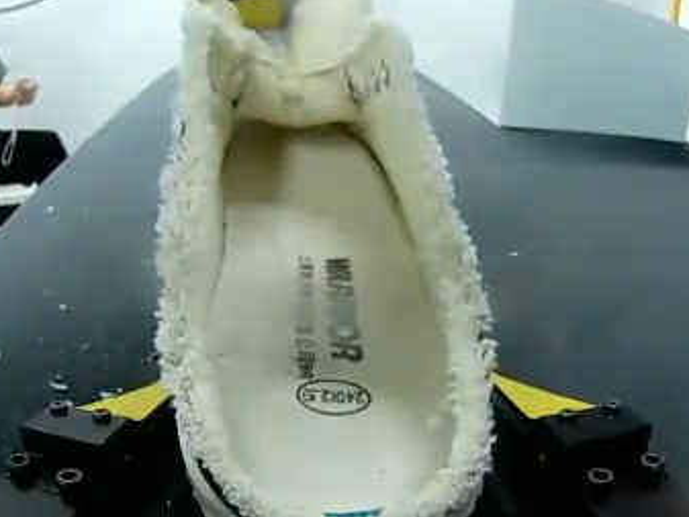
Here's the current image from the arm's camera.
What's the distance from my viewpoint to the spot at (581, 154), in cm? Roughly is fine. 32 cm
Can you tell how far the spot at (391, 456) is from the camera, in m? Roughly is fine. 0.09 m
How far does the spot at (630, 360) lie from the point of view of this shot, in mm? 140 mm
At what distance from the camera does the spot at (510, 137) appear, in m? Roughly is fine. 0.34 m
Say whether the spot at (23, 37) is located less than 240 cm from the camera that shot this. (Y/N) Y
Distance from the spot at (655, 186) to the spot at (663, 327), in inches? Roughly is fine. 8 in
